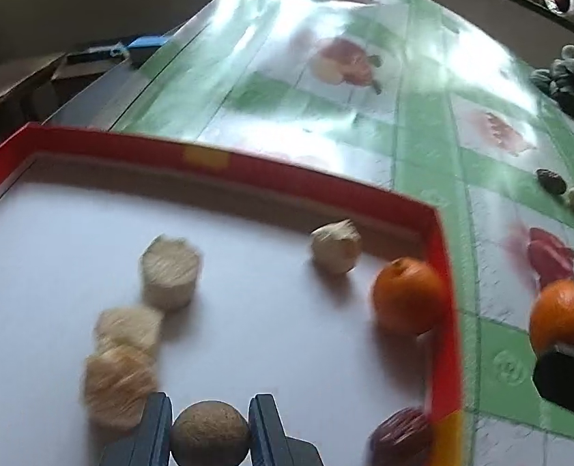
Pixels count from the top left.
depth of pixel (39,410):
0.13 m.
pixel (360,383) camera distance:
0.17 m.
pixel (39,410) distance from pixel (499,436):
0.21 m.
